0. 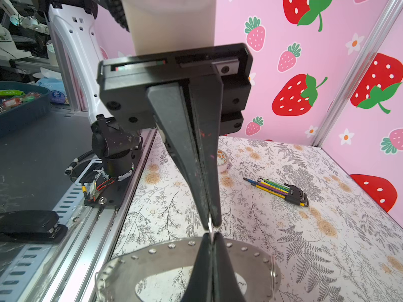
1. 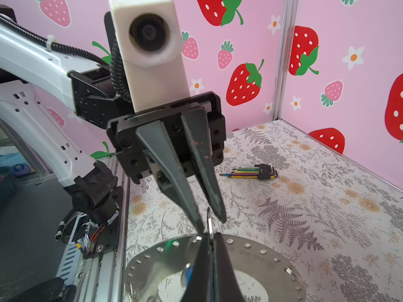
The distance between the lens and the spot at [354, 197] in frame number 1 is 0.428 meters.
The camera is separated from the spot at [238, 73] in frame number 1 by 0.719 meters.
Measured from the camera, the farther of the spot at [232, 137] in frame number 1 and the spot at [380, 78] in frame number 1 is the spot at [232, 137] in frame number 1.
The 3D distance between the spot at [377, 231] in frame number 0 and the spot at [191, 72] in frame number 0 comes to 0.605 meters.
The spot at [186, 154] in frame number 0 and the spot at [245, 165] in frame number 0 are 0.486 meters apart.
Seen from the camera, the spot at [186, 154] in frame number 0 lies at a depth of 0.094 meters.
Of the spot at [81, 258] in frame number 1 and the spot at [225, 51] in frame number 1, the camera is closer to the spot at [81, 258] in frame number 1.
